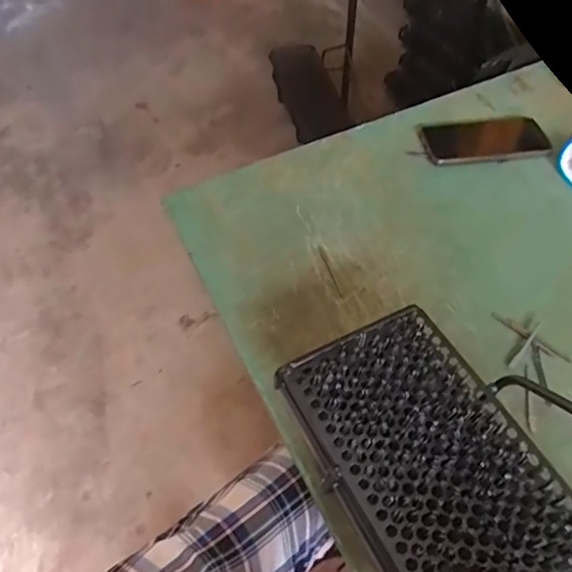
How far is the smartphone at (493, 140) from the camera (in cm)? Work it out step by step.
Edges: (418, 153), (548, 138)
Real span across the view ≈ 17.6 cm
Span in the image = √((548 − 418)² + (153 − 138)²) = 131 px
Focal length ≈ 510 px
Distance = focal length × real span / span in the image = 510 × 17.6 / 131 = 68.5 cm
